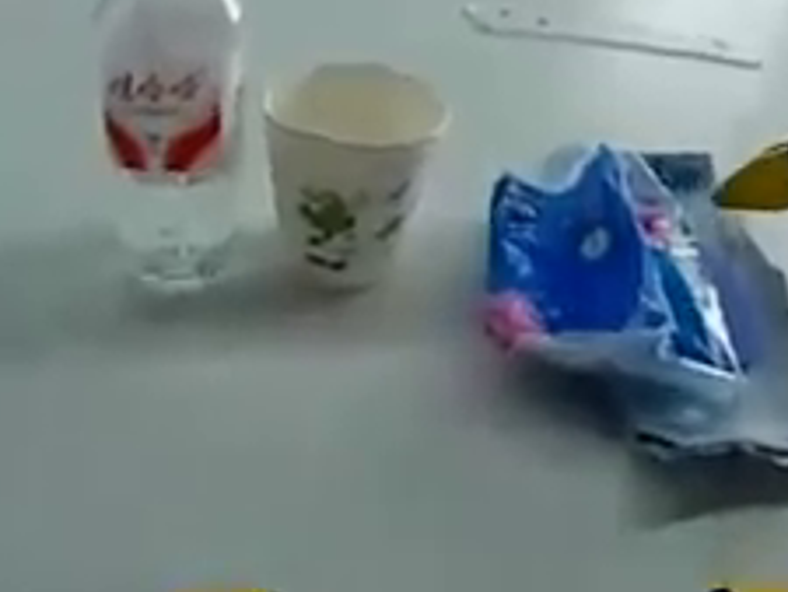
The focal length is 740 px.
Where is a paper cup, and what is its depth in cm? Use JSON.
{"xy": [372, 190], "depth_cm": 27.8}
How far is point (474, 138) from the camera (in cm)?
43.5
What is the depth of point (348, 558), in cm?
22.4
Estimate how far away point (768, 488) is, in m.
0.283
